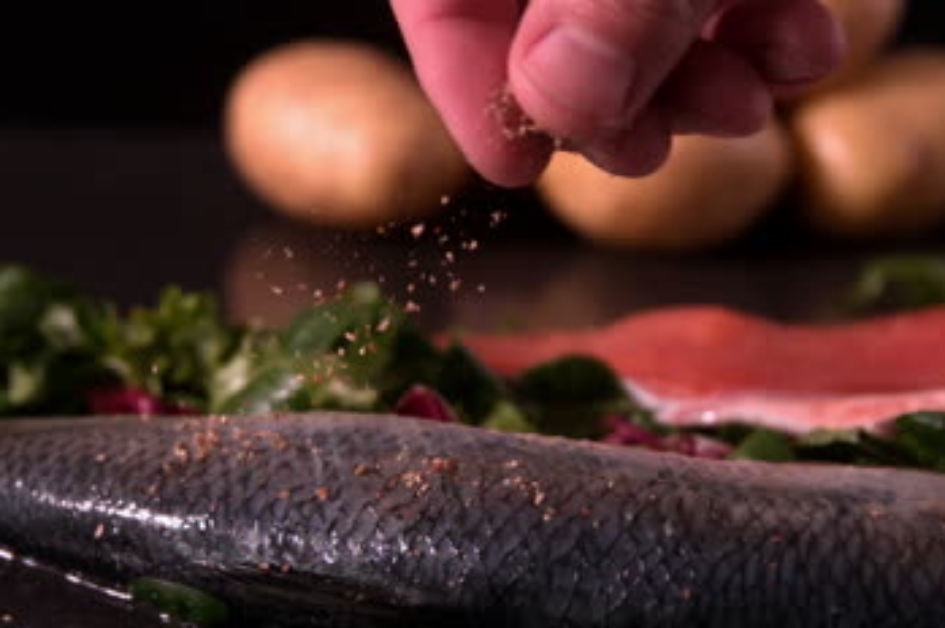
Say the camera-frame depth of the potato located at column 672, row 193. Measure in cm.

92.3cm.

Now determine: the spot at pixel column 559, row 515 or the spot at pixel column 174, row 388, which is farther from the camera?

The spot at pixel column 174, row 388.

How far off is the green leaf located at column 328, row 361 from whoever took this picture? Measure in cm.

65.8cm.

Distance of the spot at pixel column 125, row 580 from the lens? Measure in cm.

62.5cm.

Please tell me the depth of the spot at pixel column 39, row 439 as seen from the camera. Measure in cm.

64.6cm.

